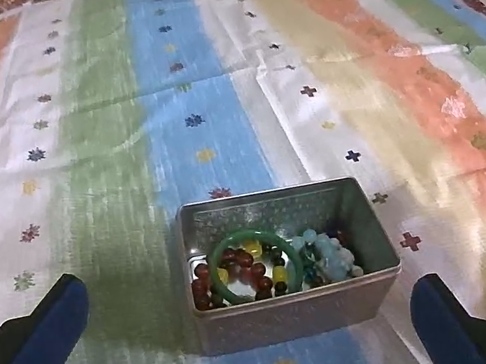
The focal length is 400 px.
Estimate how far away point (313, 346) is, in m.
0.271
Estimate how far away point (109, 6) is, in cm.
66.8
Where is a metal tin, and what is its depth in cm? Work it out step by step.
Location: (323, 204)
Edge pixels: (274, 189), (300, 336)
Size in the image = √((300 - 274)² + (336 - 189)²) = 149 px
Real size ≈ 11.0 cm
Distance = focal length × real size / size in the image = 400 × 11.0 / 149 = 29.5 cm
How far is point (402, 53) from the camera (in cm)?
56.0
